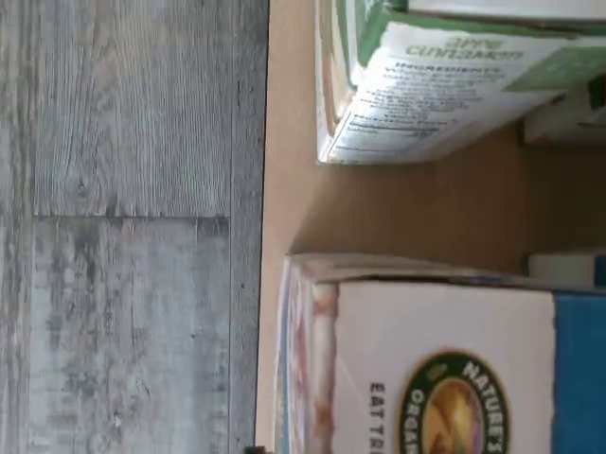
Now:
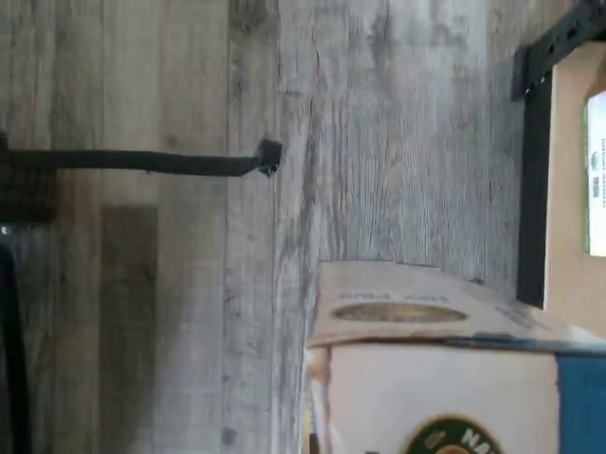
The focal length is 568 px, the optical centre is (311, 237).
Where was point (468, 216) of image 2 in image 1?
[208, 127]
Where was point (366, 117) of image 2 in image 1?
out of view
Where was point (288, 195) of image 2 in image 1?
out of view
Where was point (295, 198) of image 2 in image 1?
out of view
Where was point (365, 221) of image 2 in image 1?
[64, 134]
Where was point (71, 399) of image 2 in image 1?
out of view
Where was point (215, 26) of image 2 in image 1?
out of view
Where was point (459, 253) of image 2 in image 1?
[196, 180]
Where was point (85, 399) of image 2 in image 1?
out of view
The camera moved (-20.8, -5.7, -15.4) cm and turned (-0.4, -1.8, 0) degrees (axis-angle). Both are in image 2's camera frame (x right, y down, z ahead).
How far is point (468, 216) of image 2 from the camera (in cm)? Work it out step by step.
In image 1: (208, 127)
Lens distortion: small
With the camera's turn undone = (208, 127) rotated by (0.4, 1.8, 0) degrees = (226, 123)
Parallax in x = 226 - 468 = -242 px
Pixels from centre = 226 - 311 = -85 px
Depth = (focal length * move right - pixels from centre * move ahead) / parallax = (568 * (-20.8) - (-85) * (-15.4)) / (-242) = (-11814.4 - 1309) / (-242) = -13123.4 / (-242) = 54.2 cm
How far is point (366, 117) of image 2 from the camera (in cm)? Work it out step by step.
In image 1: out of view, so can't triangulate
Depth: about 55.0 cm
